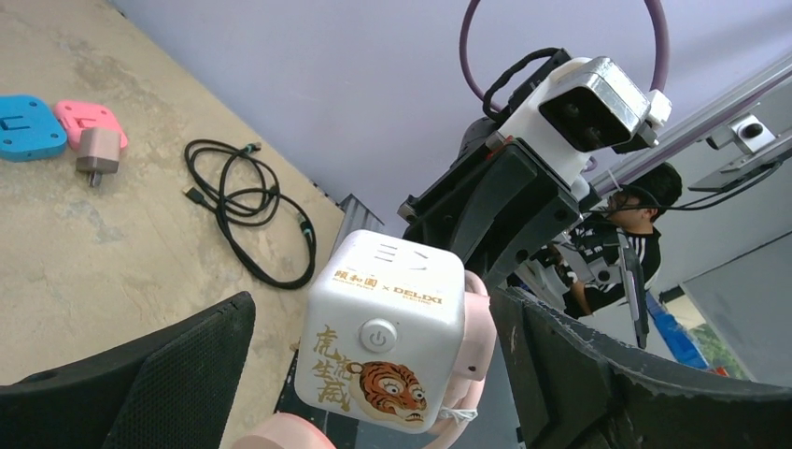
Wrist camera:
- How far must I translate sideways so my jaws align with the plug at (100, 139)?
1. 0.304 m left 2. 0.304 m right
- 1
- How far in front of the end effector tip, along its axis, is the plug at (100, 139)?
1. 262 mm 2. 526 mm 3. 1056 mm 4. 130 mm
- 1
